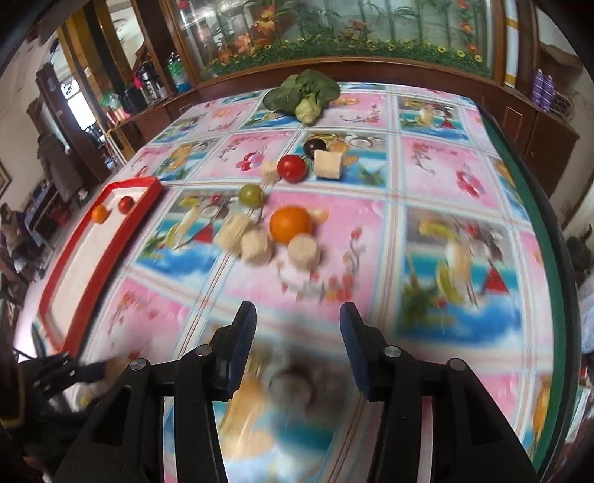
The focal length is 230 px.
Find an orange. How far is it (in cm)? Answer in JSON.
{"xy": [289, 222], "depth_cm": 17.9}
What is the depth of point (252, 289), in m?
0.18
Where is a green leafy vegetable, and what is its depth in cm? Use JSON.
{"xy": [302, 96], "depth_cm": 31.1}
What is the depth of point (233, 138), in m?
0.36
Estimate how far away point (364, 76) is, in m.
0.85
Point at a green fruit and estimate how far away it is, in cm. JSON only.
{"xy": [250, 195], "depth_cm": 22.3}
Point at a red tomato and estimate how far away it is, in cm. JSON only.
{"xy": [291, 168], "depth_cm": 23.1}
